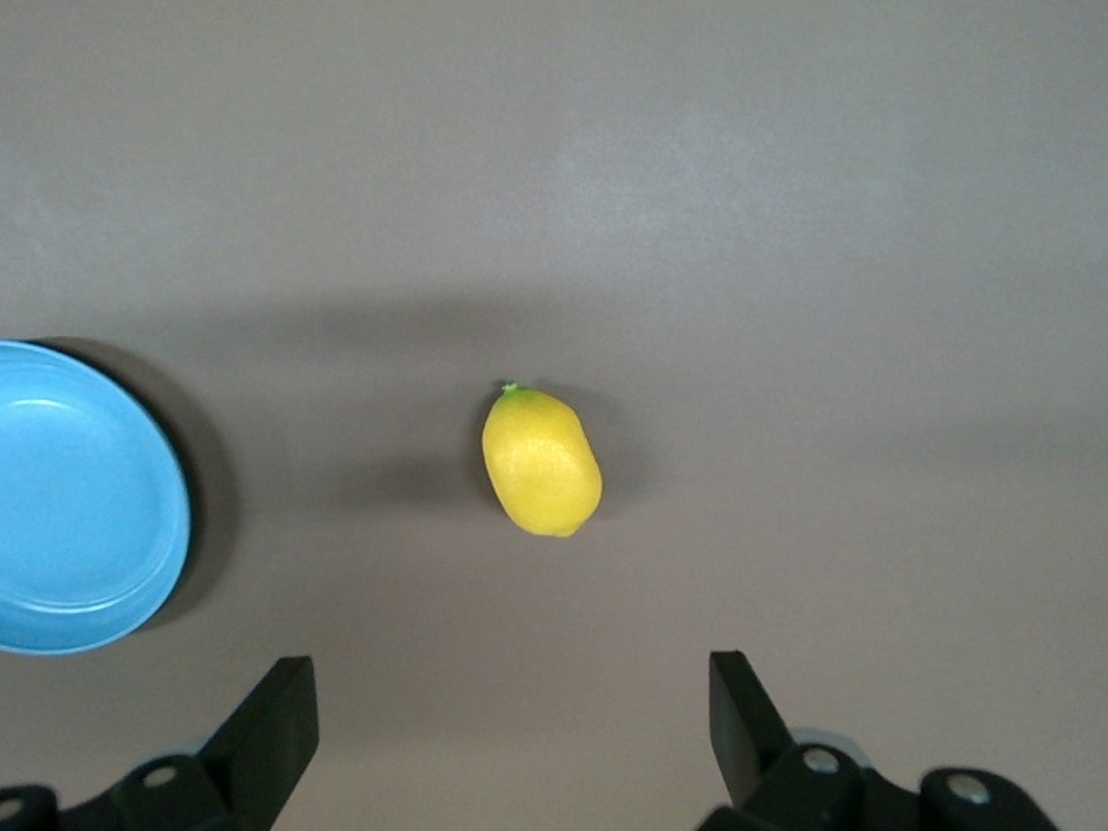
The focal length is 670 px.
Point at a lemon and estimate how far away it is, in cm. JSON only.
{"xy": [544, 471], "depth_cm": 35.9}
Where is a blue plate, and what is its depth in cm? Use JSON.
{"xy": [94, 494], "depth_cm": 41.4}
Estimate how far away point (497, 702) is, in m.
0.460
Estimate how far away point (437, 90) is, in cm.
37.2
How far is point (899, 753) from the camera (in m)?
0.469
